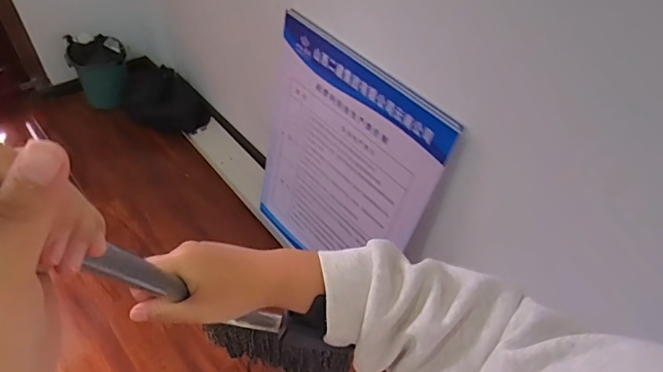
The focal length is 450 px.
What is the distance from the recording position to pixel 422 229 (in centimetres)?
109.3

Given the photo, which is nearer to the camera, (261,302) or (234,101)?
(261,302)

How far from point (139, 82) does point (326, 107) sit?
1.035 metres

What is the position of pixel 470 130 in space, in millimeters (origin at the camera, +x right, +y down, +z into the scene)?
(276, -110, 898)

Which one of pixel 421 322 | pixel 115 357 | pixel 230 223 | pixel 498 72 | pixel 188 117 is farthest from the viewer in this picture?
pixel 188 117

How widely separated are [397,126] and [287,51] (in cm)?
40.0

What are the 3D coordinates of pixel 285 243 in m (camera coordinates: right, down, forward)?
(-0.156, 0.194, 1.528)

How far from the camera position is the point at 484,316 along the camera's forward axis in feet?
1.172

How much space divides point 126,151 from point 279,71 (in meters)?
0.843

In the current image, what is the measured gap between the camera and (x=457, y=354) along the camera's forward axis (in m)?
0.348

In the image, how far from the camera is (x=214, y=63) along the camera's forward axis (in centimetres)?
166.4

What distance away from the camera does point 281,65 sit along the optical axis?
126.4 centimetres

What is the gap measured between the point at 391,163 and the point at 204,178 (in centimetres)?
85.1

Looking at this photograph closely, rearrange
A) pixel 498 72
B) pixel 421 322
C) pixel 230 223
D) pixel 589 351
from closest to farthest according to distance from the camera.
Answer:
pixel 589 351 → pixel 421 322 → pixel 498 72 → pixel 230 223

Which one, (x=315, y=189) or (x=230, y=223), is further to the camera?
(x=230, y=223)

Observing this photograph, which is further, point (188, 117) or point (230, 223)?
point (188, 117)

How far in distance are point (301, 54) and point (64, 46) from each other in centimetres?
111.8

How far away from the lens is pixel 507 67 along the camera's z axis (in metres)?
0.755

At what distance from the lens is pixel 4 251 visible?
0.146 m

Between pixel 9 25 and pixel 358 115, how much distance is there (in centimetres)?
140.6

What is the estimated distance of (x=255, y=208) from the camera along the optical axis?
1.599 meters

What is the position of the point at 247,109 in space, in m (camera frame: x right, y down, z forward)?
(-0.309, -0.283, 1.654)

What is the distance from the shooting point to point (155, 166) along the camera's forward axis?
65.33 inches
